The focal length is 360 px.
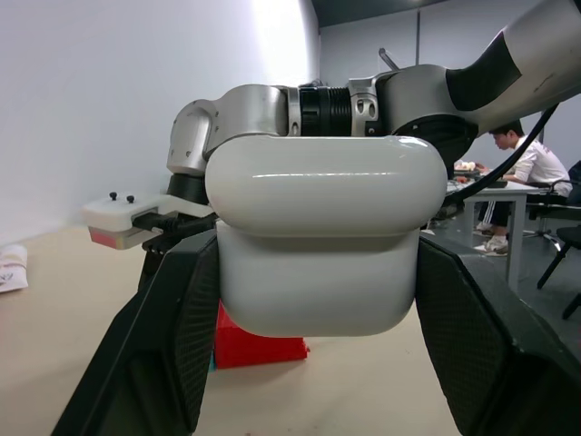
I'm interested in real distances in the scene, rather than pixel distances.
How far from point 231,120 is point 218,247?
19.9cm

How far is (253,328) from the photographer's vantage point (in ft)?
0.295

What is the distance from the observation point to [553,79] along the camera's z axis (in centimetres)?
23.8

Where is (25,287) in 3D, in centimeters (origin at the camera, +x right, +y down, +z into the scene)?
(-36.9, 9.5, 49.4)

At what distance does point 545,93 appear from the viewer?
0.806ft

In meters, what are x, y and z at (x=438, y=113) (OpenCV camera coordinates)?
(0.110, -0.077, 0.259)

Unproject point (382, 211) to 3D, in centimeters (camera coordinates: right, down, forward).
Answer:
(2.0, -0.2, 7.6)

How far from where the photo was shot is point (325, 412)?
253 millimetres

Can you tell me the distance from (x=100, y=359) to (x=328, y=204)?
0.051 m

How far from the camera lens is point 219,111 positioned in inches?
11.15

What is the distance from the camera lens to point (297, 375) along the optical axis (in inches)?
11.62

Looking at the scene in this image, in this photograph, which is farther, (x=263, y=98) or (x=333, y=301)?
(x=263, y=98)

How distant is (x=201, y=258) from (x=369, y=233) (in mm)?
38

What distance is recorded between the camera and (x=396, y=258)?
8.4 cm

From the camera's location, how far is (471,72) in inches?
10.31

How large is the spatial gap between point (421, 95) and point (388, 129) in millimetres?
34

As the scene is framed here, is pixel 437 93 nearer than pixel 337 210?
No

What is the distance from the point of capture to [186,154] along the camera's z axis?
0.924 ft

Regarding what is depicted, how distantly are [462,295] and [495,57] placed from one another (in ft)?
0.816

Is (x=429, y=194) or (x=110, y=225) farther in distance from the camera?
(x=110, y=225)

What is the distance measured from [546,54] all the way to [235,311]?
0.266 metres
